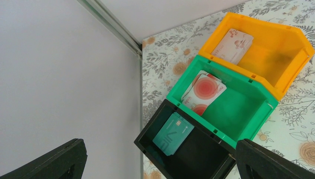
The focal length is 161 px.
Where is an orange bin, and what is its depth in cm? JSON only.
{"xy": [282, 37], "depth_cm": 31.5}
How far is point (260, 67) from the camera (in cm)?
36.3
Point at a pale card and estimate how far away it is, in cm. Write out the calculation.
Position in the image: (233, 45)
Endpoints: (222, 38), (244, 54)
Apparent size = √((244 − 222)² + (54 − 38)²) = 27 px
True size ≈ 6.1 cm
Depth = focal length × true size ÷ apparent size = 161 × 6.1 ÷ 27 = 36.4 cm
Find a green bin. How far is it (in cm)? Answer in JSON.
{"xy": [237, 112], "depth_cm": 35.5}
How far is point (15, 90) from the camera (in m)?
0.232
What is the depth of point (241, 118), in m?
0.349
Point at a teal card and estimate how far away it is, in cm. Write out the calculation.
Position in the image: (173, 133)
Endpoints: (162, 126), (182, 142)
Apparent size = √((182 − 162)² + (142 − 126)²) = 26 px
True size ≈ 5.8 cm
Depth = focal length × true size ÷ apparent size = 161 × 5.8 ÷ 26 = 35.9 cm
